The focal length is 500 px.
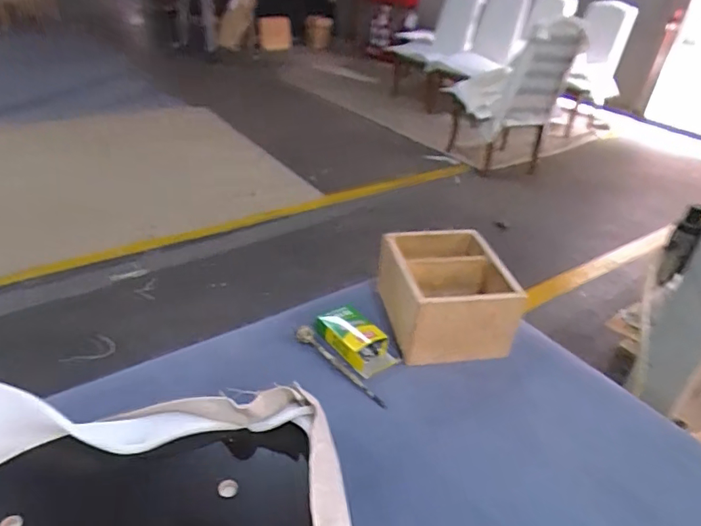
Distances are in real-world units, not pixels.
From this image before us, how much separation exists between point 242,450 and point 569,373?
0.536 meters

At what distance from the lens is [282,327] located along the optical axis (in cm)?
87.8

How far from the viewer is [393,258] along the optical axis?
2.937ft

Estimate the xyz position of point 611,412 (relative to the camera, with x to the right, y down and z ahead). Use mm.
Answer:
(400, 229, 762)

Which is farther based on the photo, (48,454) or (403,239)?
(403,239)

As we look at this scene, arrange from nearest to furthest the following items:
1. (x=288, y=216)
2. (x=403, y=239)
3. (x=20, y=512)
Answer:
(x=20, y=512) → (x=403, y=239) → (x=288, y=216)

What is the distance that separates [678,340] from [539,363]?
0.647 m

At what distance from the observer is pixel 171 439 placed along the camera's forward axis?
1.988 feet

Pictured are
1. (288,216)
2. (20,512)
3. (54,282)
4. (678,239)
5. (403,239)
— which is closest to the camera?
(20,512)

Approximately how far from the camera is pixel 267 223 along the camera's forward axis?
9.094 feet

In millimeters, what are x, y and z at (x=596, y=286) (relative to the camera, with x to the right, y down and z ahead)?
(1284, 122, 2597)

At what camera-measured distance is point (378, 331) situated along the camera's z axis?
0.843m

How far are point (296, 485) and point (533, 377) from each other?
0.440 metres

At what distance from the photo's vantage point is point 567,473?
681mm

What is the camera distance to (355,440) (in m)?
0.713

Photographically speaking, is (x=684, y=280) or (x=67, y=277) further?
(x=67, y=277)

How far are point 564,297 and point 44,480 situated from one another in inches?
86.03

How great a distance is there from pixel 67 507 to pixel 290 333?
0.414 m

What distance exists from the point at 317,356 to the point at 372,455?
0.674 ft

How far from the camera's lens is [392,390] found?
780 millimetres

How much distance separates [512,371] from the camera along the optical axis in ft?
2.703

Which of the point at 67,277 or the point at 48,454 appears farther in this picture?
the point at 67,277

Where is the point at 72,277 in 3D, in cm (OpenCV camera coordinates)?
(-121.7, 6.5, 218.3)
